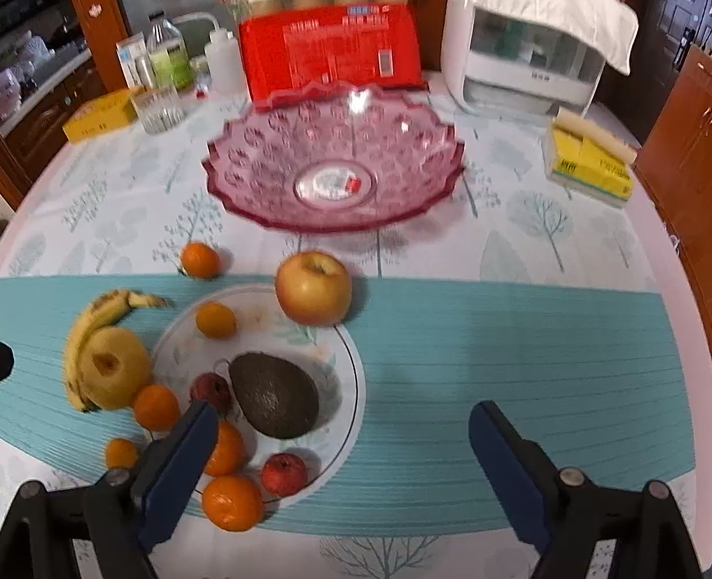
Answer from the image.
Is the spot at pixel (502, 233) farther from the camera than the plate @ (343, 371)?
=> yes
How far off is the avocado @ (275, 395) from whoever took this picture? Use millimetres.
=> 223
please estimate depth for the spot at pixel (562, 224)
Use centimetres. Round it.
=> 38
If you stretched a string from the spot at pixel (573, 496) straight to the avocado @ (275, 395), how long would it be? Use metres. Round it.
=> 0.20
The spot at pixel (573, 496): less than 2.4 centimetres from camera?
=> no
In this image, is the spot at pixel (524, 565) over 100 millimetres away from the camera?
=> yes
